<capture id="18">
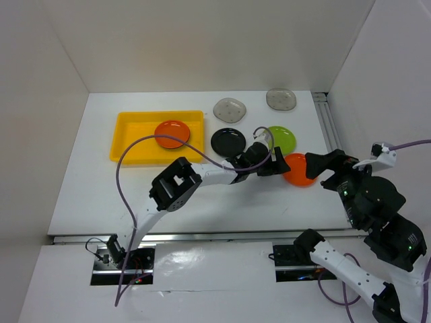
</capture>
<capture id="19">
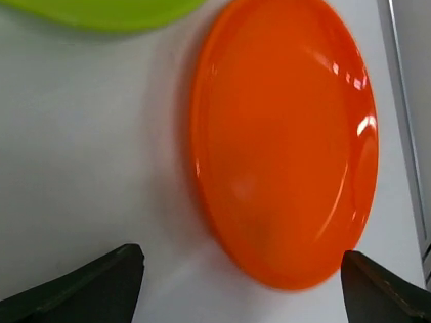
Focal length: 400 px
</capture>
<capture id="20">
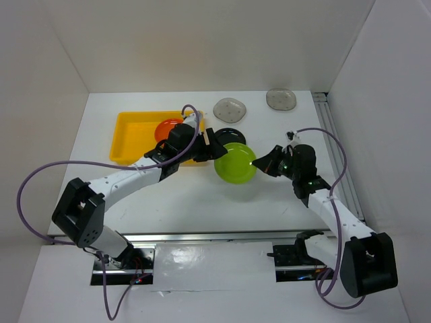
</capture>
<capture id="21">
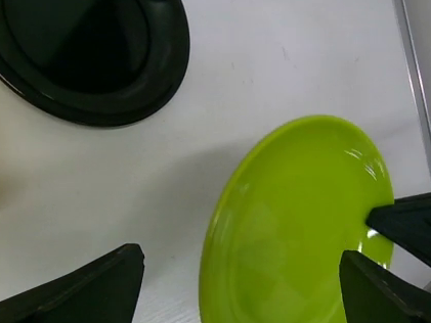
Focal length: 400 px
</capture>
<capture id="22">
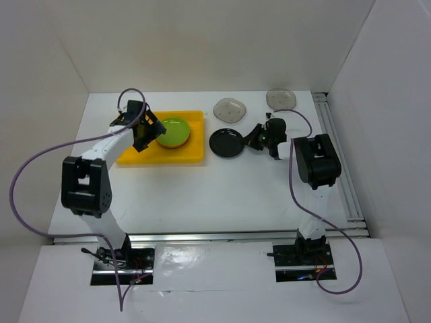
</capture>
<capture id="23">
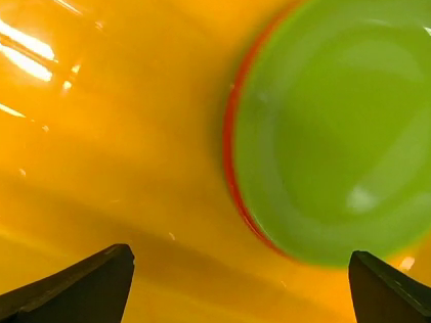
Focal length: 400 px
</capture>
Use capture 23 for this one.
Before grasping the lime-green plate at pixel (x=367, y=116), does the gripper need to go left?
no
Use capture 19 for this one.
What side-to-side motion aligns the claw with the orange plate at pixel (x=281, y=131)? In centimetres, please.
Maybe 1.9 cm right.
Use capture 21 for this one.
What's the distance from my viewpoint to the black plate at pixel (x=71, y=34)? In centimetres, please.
Depth: 27.0 cm.
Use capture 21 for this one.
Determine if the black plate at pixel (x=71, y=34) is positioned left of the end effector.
yes
